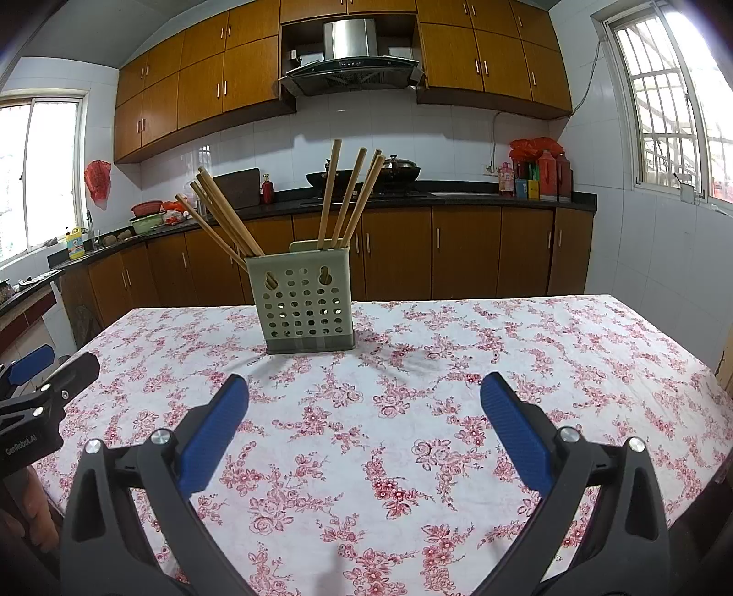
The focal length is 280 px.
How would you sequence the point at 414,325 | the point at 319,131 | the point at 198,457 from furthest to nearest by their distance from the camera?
the point at 319,131
the point at 414,325
the point at 198,457

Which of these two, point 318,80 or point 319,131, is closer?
point 318,80

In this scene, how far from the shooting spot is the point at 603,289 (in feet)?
4.46

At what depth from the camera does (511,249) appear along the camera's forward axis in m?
1.49

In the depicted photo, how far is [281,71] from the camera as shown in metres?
1.30

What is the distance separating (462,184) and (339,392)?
198.2cm

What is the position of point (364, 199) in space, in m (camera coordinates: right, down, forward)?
(-0.001, -0.109, 0.294)

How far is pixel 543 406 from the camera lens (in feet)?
0.81

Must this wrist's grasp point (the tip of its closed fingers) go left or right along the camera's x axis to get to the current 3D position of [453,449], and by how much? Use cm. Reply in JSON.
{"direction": "right", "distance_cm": 7.9}

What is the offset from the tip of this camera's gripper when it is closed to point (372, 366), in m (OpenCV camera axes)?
(0.008, 0.049, 0.221)

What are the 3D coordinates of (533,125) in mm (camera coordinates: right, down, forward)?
(1350, -1398, 1649)

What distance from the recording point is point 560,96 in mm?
1229

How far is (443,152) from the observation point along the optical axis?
180.4 cm

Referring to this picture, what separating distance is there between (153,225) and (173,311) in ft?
6.21

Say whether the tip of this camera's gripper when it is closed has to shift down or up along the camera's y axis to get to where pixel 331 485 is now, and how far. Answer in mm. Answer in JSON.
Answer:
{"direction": "down", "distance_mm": 117}

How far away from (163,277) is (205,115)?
3.837ft

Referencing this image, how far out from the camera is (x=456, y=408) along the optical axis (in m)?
0.27

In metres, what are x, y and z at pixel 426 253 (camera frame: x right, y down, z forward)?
(0.340, -0.256, 1.527)

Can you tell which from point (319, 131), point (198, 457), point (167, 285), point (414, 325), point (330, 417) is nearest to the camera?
point (198, 457)

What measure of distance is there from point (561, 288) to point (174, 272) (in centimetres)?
262.2

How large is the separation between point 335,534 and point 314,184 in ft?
5.71

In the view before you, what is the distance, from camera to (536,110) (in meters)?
1.44

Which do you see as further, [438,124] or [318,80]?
[438,124]

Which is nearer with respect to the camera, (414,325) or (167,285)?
(414,325)

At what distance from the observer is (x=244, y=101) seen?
135.9cm

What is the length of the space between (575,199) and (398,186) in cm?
131.7

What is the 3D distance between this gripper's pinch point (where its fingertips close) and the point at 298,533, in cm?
14.8
